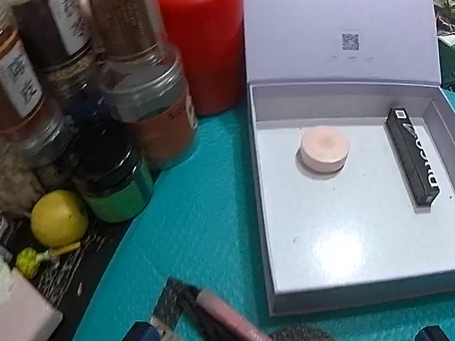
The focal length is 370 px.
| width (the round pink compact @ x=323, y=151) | 5 centimeters |
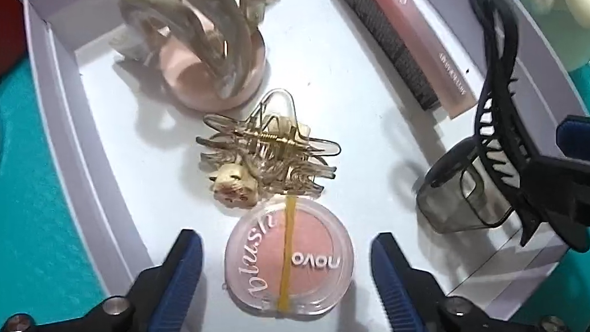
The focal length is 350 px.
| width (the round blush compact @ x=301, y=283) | 6 centimeters |
